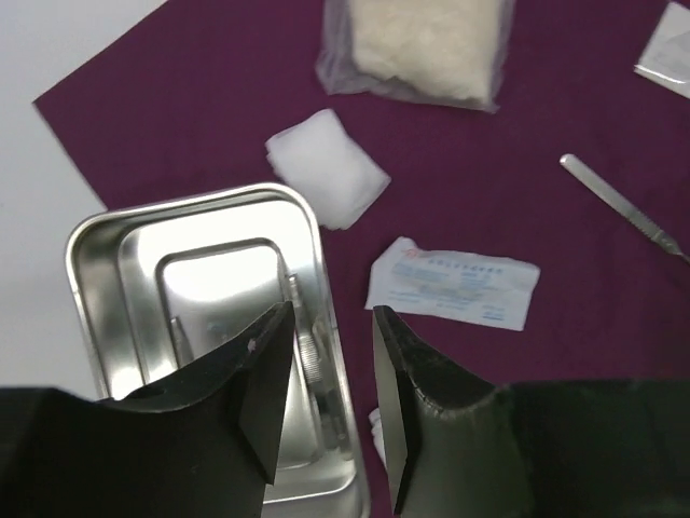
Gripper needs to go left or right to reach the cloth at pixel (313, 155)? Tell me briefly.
Going by the photo, left.
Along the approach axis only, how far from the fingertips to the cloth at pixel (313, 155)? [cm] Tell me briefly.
About 15 cm, forward only.
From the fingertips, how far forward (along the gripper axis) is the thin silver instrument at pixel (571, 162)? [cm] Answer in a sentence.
The thin silver instrument at pixel (571, 162) is 15 cm ahead.
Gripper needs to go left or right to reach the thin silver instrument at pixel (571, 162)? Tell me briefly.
Right, as far as I can tell.
